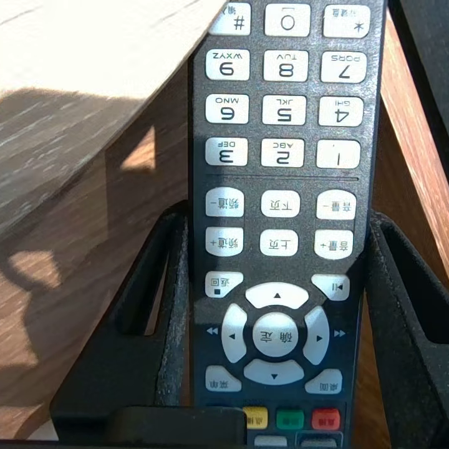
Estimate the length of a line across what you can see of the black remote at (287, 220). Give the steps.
Real size ≈ 4.0 cm
Endpoints: (192, 214), (366, 226)
Size in pixels = √((366 − 192)² + (226 − 214)²) = 174 px
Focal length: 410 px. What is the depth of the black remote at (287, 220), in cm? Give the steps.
Depth = focal length × real size / size in pixels = 410 × 4.0 / 174 = 9.4 cm
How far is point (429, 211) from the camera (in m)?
0.148
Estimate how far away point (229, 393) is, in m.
0.100
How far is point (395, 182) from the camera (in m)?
0.152
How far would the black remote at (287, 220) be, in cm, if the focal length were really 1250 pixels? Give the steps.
Depth = focal length × real size / size in pixels = 1250 × 4.0 / 174 = 28.7 cm
